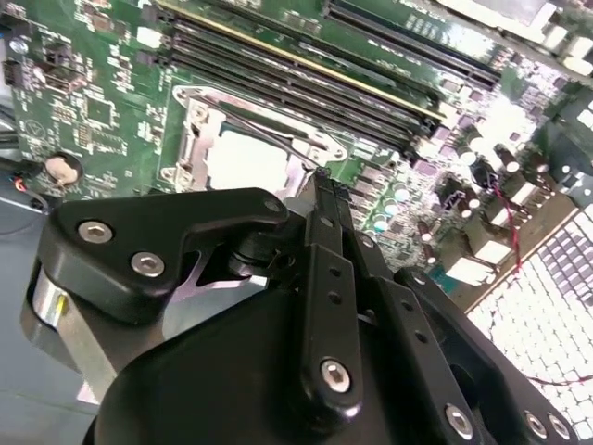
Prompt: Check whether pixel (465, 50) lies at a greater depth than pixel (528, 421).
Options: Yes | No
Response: Yes

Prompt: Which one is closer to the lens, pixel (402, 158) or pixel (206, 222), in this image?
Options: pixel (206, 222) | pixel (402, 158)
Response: pixel (206, 222)

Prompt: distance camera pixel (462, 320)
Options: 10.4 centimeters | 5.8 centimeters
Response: 10.4 centimeters

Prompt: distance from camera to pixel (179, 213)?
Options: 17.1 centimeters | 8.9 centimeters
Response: 8.9 centimeters

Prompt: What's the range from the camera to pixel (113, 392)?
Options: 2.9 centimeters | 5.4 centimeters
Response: 5.4 centimeters

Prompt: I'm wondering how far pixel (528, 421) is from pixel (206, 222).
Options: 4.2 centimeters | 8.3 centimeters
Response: 8.3 centimeters

